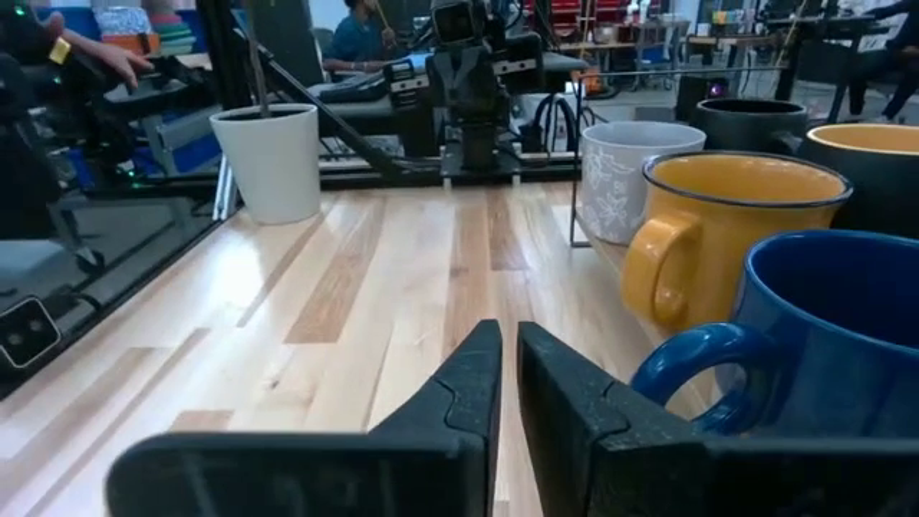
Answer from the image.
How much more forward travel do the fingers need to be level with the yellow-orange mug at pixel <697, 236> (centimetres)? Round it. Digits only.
16
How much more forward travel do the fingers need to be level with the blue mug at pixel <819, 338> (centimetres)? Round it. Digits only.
5
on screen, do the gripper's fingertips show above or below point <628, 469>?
above
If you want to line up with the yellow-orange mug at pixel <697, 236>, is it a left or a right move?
right
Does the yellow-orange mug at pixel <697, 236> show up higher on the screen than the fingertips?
yes
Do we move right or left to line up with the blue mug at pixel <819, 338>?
right
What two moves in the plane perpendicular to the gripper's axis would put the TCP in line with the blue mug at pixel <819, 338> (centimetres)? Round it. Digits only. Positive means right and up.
12, -3
